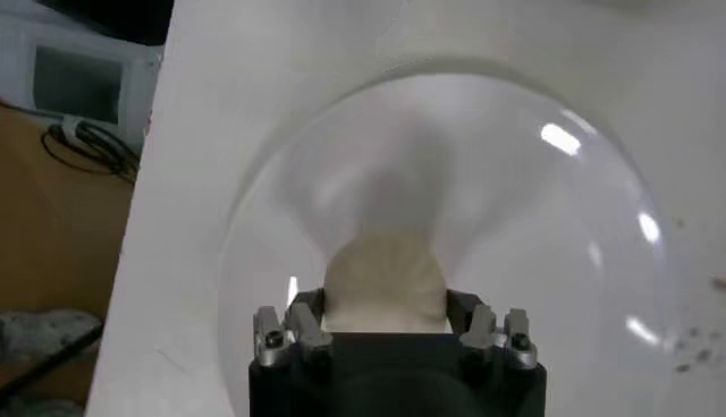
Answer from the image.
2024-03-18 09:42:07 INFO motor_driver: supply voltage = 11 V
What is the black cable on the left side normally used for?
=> Carrying power or data
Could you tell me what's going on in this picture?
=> A black gripper holds a pale, rounded object over a clear, shiny round dish or cover on a white tabletop, with a dark cable off to the left.
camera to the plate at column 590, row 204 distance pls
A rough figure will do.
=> 269 mm
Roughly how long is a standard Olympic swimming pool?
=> An Olympic swimming pool is 50 metres long.
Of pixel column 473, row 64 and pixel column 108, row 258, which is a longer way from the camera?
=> pixel column 108, row 258
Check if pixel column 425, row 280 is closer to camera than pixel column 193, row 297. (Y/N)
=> Y
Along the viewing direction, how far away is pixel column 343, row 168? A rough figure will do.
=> 262 mm
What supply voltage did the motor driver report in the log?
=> 11 V
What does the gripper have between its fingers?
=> A pale, rounded object
